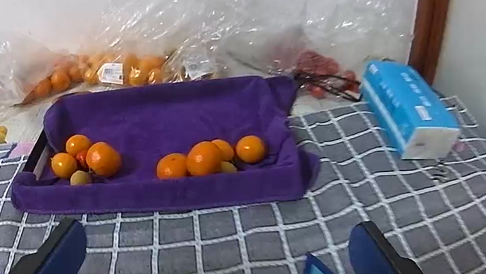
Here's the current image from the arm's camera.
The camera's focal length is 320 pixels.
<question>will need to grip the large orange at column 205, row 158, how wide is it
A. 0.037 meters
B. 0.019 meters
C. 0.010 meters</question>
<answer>A</answer>
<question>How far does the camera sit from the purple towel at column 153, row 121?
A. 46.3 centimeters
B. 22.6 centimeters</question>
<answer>A</answer>
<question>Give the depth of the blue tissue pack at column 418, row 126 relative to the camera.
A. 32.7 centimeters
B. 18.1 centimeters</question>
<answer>A</answer>
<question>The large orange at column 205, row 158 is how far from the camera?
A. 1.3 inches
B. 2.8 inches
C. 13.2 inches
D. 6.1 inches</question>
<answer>C</answer>
